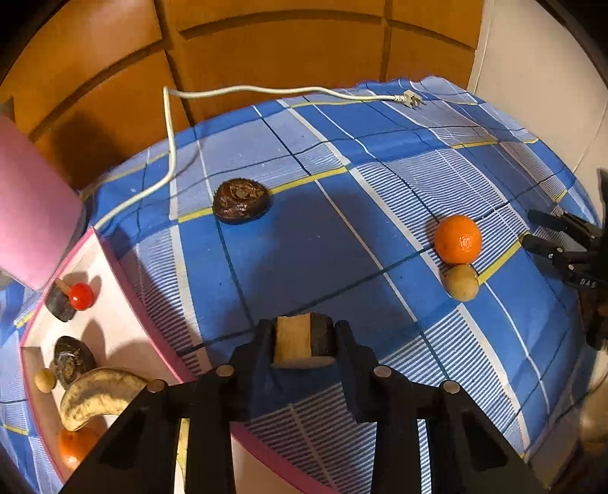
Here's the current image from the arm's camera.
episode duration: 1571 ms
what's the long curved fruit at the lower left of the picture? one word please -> banana
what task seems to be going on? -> a gripper seems to be picking up food items from the table and gathering them in a tray.
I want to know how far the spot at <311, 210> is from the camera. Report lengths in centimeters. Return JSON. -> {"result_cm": 18.8}
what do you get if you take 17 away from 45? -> you get 28
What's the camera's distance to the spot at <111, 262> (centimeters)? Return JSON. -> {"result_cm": 14.0}
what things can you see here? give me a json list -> ["pink-rimmed white tray", "banana", "orange fruits", "small round tan fruits", "dark brown wrinkled items", "small red round item", "white power cord with plug", "pink rounded container", "blue checked tablecloth", "black gripper", "pale block-like piece with a dark side"]
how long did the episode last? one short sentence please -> the episode lasted 1571 ms.
